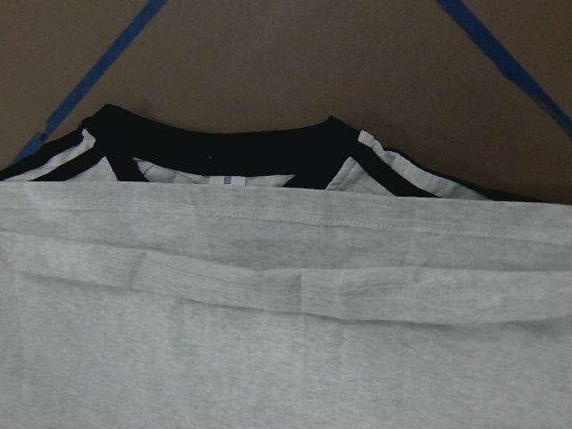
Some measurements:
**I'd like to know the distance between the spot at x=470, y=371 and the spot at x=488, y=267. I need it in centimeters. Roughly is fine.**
6 cm

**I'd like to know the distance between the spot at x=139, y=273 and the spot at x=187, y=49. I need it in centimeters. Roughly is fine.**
16 cm

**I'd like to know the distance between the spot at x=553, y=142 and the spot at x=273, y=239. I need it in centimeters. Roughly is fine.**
17 cm

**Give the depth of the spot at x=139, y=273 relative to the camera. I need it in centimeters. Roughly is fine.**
29 cm

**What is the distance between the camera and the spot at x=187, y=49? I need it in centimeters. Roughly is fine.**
28 cm

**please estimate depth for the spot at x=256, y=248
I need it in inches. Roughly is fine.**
11 in

